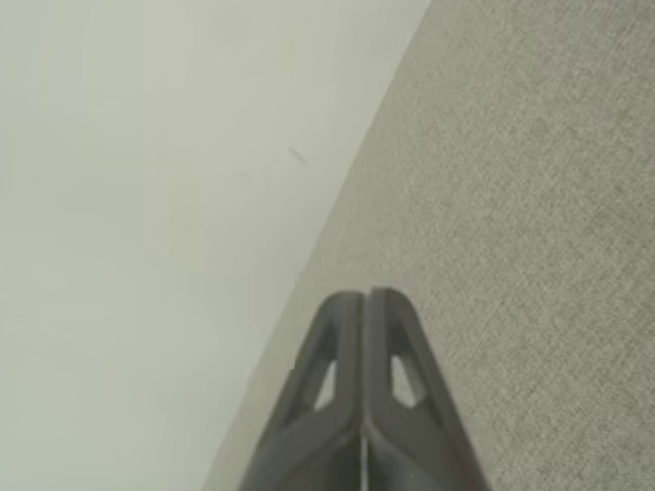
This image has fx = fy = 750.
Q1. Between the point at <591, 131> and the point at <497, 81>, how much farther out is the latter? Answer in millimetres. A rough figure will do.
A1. That's about 79mm.

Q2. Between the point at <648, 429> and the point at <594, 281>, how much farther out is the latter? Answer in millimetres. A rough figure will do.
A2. That's about 38mm.

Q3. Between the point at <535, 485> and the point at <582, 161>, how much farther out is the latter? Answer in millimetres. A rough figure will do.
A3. That's about 34mm.

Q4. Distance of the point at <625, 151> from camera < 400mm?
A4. yep

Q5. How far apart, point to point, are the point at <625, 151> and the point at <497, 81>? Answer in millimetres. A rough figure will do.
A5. Around 111mm.

